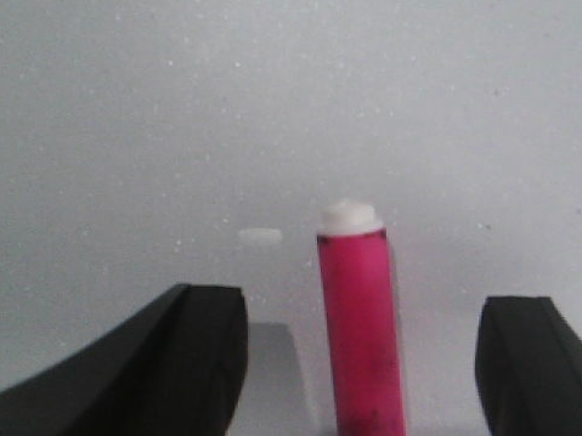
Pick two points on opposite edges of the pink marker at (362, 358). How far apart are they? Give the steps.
Actual size ≈ 1.5 cm
Endpoints: (331, 362), (398, 355)
Apparent size = √((398 - 331)² + (362 - 355)²) = 67 px
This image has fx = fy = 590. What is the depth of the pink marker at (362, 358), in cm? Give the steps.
Depth = focal length × actual size / apparent size = 590 × 1.5 / 67 = 13.2 cm
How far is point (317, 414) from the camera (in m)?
0.143
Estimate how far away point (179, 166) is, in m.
0.141
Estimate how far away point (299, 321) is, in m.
0.142
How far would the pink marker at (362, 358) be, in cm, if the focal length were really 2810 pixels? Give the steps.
Depth = focal length × actual size / apparent size = 2810 × 1.5 / 67 = 62.9 cm
